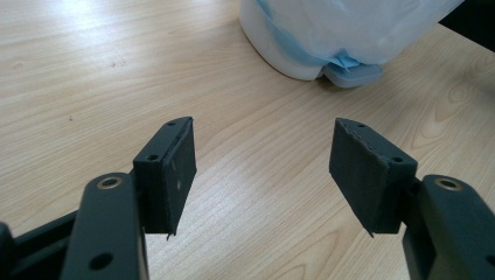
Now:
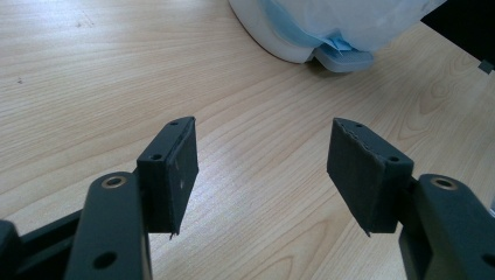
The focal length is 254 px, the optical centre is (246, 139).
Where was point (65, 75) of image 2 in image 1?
[104, 110]
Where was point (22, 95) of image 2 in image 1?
[73, 130]
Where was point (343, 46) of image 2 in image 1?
[350, 62]
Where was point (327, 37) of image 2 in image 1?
[334, 56]
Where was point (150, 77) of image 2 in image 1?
[173, 106]
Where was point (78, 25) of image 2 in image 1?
[113, 64]
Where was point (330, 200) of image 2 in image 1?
[341, 211]
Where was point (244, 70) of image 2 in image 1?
[257, 92]
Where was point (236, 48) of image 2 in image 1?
[249, 71]
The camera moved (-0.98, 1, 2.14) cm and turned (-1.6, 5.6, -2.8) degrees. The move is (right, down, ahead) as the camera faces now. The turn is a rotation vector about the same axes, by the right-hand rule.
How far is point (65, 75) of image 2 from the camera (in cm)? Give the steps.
In image 1: (104, 110)
Lens distortion: small
Without the rotation = (104, 110) rotated by (1.6, -5.6, 2.8) degrees = (71, 93)
Shift in y = 93 - 75 = 18 px
Pixels from centre = 93 - 139 = -46 px
Depth = (focal length · move down - pixels from centre · move ahead) / shift = (254 · 1 - (-46) · 2.14) / 18 = (254 - (-98.44)) / 18 = 352.44 / 18 = 19.6 cm
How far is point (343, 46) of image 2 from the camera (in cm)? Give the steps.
In image 1: (350, 62)
Lens distortion: small
Without the rotation = (350, 62) rotated by (1.6, -5.6, 2.8) degrees = (326, 61)
Shift in x = 326 - 343 = -17 px
Pixels from centre = 326 - 246 = 80 px
Depth = (focal length · move right - pixels from centre · move ahead) / shift = (254 · (-0.98) - 80 · 2.14) / (-17) = (-248.92 - 171.2) / (-17) = -420.12 / (-17) = 24.7 cm
